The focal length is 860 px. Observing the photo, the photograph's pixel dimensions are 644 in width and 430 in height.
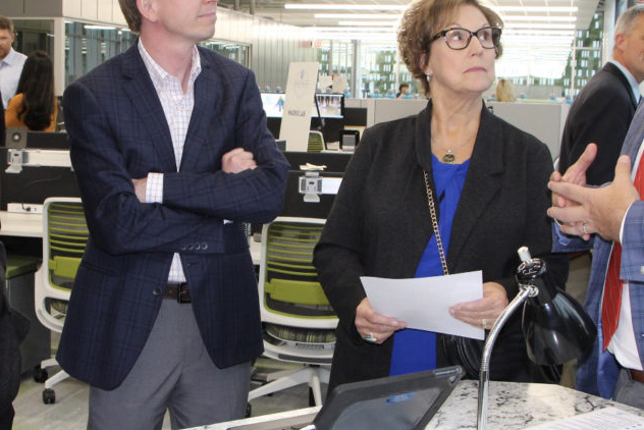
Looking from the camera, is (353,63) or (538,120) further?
(353,63)

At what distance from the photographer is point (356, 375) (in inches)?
75.7

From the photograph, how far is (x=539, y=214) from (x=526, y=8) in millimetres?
17830

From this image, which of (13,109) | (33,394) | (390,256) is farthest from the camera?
(13,109)

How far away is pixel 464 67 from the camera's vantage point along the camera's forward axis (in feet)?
6.42

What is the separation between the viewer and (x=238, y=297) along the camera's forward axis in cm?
201

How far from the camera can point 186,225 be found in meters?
1.94

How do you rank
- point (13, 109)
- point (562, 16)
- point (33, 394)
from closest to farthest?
point (33, 394) → point (13, 109) → point (562, 16)

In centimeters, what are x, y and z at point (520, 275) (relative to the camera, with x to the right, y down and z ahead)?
(27, 8, 121)

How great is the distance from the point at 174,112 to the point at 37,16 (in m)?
11.9

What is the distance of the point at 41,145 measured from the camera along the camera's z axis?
489 centimetres

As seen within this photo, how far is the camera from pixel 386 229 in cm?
191

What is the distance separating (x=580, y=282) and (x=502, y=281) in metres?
1.94

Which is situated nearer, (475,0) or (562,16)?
(475,0)

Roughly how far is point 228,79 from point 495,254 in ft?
2.51

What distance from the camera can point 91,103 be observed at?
1931mm

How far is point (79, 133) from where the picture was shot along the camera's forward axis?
195 cm

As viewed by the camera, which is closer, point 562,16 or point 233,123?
point 233,123

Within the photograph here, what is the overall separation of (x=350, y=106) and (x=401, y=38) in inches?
328

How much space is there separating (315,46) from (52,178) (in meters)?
6.39

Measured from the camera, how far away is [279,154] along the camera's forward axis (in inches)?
85.8

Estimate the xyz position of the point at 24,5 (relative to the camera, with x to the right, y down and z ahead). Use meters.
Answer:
(-4.53, -3.19, 12.88)

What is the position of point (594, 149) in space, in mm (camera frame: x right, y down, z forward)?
(512, -124, 1634)
